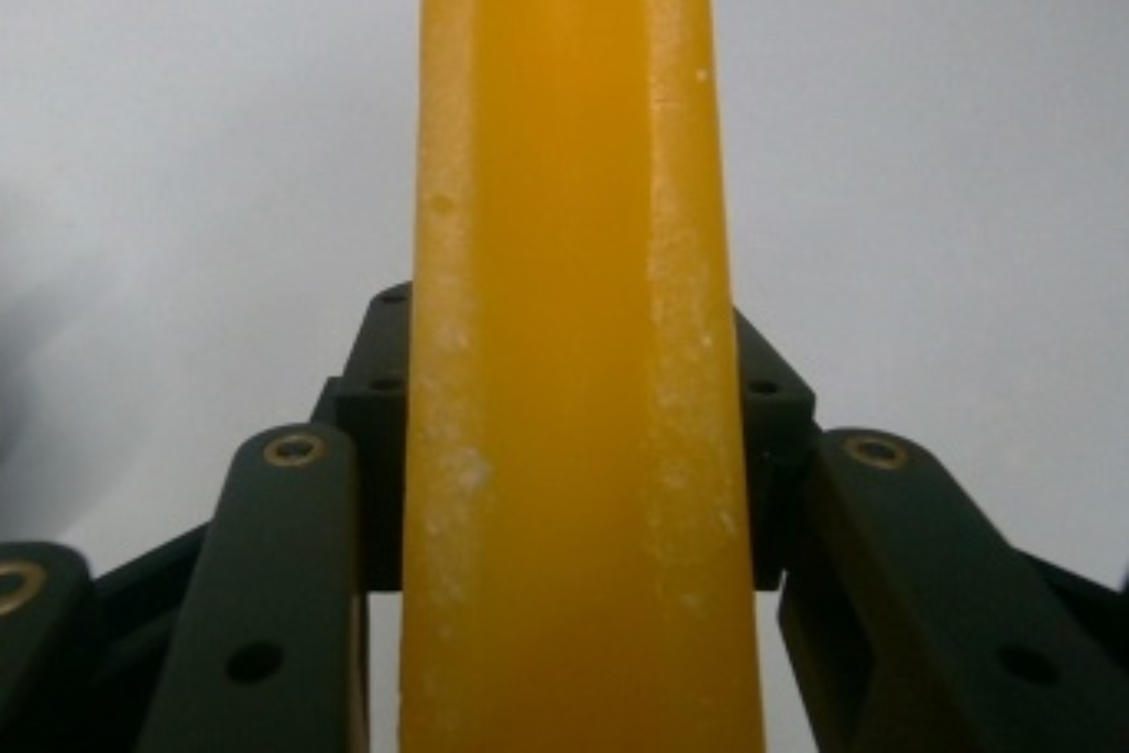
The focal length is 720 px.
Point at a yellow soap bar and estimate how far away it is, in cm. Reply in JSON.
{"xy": [579, 629], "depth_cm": 6.8}
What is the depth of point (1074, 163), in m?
0.242
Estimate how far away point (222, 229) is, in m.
0.230
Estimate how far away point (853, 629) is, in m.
0.071
